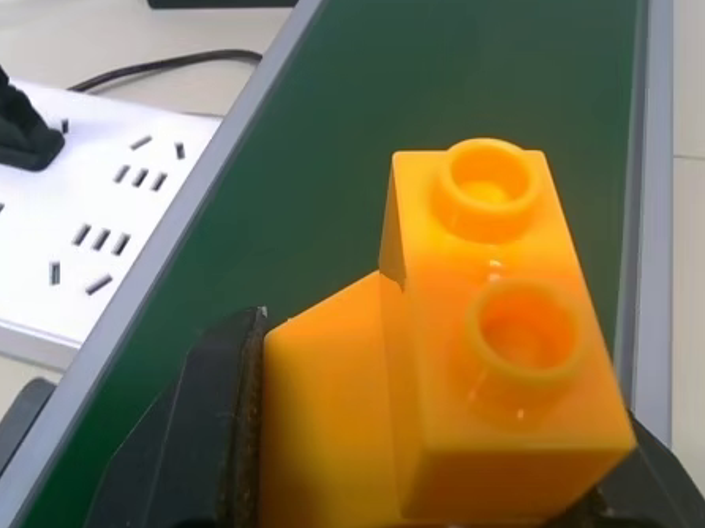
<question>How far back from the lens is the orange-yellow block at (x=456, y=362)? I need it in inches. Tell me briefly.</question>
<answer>Somewhere near 2.4 in.</answer>
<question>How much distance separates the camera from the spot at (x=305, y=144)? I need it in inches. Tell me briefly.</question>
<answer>Somewhere near 5.5 in.</answer>
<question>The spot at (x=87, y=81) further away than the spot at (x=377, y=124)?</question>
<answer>yes</answer>
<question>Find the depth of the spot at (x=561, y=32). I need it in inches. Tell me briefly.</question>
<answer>Approximately 6.5 in.</answer>
